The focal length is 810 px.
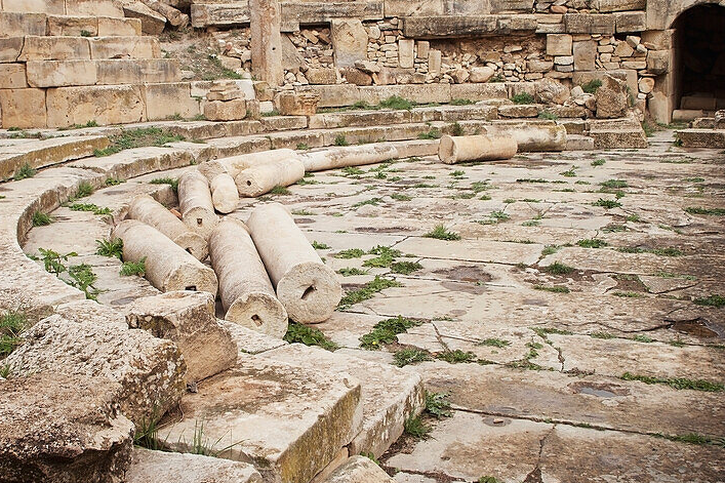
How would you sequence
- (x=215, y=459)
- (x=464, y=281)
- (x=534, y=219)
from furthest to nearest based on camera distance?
1. (x=534, y=219)
2. (x=464, y=281)
3. (x=215, y=459)

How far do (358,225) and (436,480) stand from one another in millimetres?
5103

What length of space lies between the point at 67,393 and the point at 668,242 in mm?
6311

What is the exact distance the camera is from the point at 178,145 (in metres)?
11.6

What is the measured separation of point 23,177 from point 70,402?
691 centimetres

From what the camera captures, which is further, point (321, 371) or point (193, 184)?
point (193, 184)

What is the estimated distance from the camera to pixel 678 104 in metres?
19.4

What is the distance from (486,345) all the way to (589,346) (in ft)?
2.03

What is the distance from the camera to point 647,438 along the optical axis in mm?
3930

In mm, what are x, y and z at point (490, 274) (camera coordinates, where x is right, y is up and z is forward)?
(1020, -258, 6654)

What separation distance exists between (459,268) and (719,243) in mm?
2502

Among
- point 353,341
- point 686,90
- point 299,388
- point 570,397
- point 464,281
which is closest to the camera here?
point 299,388

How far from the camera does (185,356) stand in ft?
11.0

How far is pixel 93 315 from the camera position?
3.54 metres

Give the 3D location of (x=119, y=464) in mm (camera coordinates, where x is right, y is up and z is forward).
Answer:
(-747, -683, 2485)

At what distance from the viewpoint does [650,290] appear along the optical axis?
6189mm

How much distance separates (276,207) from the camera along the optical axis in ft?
24.3

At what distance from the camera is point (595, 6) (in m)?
17.0

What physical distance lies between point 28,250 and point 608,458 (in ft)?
15.1

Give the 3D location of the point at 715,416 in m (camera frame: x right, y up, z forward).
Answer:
(1.71, -0.85, 4.16)

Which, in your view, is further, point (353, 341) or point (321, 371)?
point (353, 341)

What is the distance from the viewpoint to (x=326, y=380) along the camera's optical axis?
3.46 meters
